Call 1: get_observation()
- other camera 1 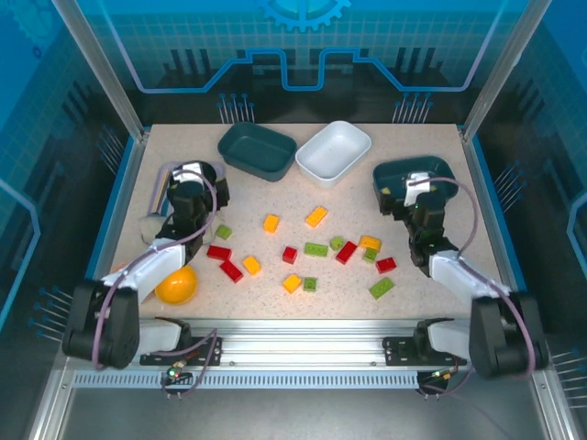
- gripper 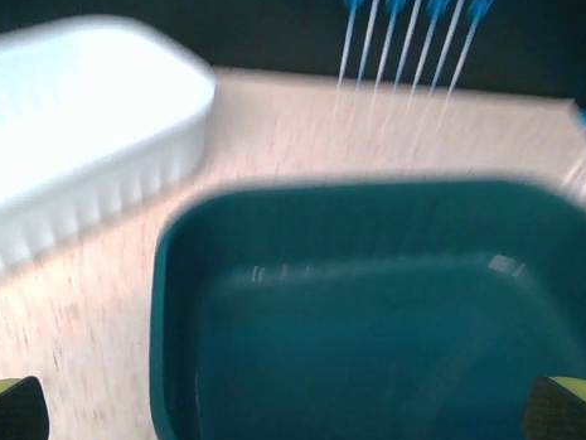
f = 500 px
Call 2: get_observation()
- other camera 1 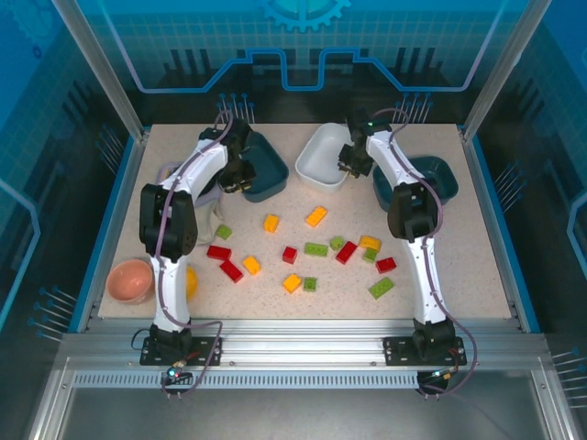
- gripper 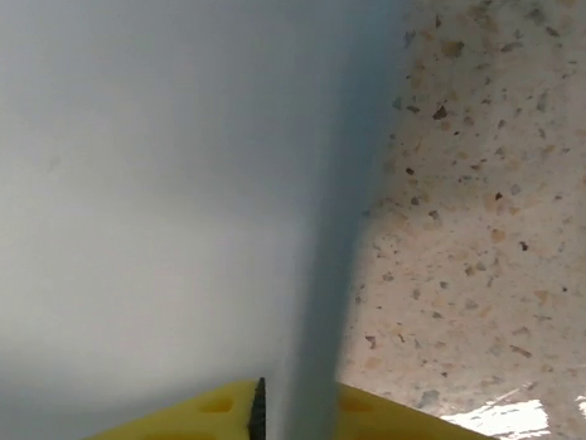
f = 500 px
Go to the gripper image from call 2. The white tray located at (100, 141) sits 131 millimetres from the camera.
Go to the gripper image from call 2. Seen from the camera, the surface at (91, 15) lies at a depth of 121 millimetres.
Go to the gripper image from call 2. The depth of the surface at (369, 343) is 125 millimetres.
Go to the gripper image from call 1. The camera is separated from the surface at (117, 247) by 313 millimetres.
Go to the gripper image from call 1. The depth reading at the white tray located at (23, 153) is 362 millimetres.
